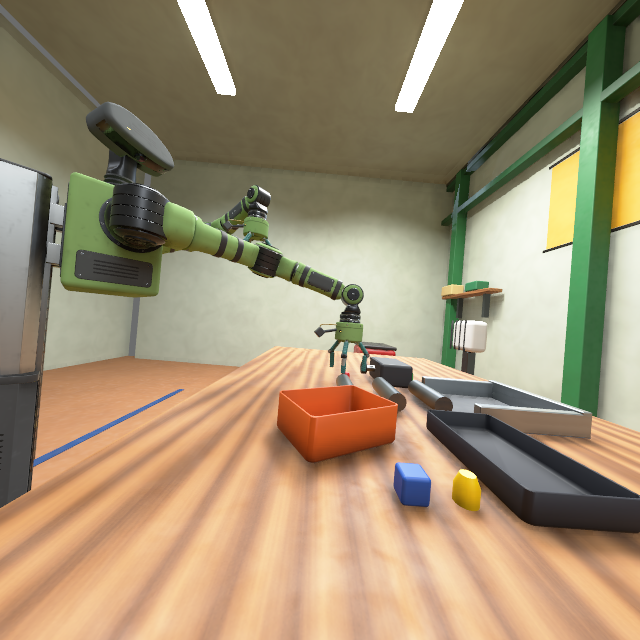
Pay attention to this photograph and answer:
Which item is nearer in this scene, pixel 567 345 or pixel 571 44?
pixel 567 345

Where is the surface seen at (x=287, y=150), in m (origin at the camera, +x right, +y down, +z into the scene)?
(-0.583, -3.042, 4.341)

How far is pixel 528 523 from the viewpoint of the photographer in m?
0.23

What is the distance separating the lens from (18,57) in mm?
2910

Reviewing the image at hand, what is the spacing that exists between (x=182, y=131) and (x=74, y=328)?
3.70 meters

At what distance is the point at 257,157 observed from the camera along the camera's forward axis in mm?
4601

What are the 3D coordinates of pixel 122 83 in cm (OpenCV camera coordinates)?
(-269.8, -323.1, 330.3)

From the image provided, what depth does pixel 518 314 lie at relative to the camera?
3.08 meters

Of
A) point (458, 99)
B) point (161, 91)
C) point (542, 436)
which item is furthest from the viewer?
point (161, 91)

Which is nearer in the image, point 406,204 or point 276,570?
point 276,570

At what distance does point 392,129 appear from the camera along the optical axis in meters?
3.69

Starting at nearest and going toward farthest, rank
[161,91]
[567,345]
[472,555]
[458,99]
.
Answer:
[472,555]
[567,345]
[458,99]
[161,91]

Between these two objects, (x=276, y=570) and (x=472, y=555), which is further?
(x=472, y=555)

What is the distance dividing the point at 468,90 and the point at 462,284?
268.7 centimetres

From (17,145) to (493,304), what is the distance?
258.48 inches

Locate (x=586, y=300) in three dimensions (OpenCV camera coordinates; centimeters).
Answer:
(236.5, -17.3, 214.6)

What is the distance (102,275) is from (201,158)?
5.60 meters

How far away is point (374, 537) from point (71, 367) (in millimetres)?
5317

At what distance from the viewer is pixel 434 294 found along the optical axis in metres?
4.93

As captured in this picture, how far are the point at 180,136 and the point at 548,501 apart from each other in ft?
19.21

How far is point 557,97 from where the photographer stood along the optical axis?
110.12 inches

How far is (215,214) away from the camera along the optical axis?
4.88m

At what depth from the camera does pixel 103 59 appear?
3.00m
